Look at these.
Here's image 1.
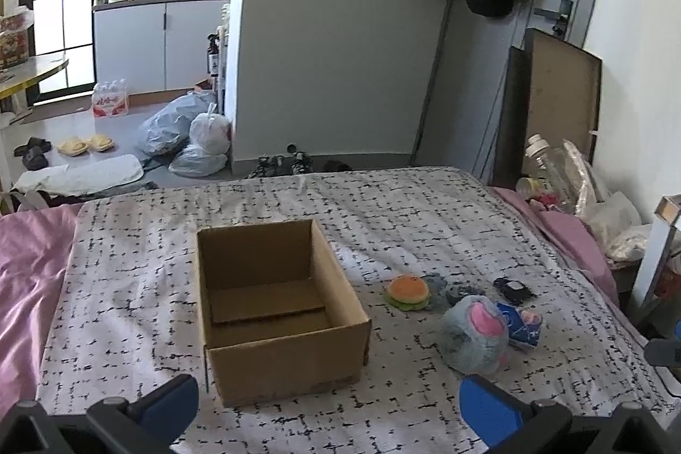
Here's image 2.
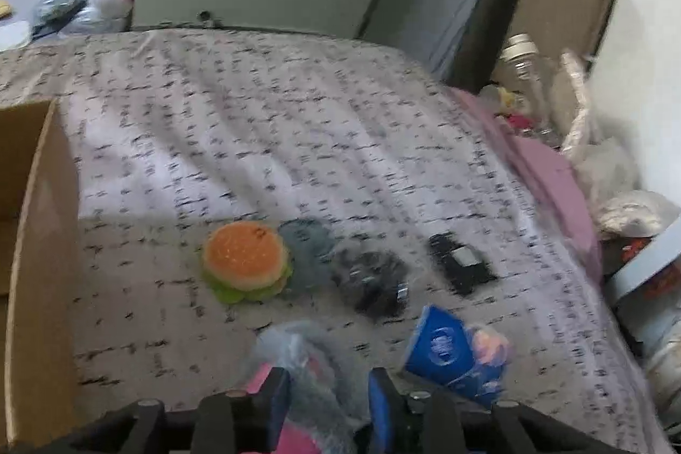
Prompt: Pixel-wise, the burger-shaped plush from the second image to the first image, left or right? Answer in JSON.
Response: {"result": "right"}

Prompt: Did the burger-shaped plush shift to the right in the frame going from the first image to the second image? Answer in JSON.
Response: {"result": "no"}

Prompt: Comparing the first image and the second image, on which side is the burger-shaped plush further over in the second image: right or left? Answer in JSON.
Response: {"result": "left"}

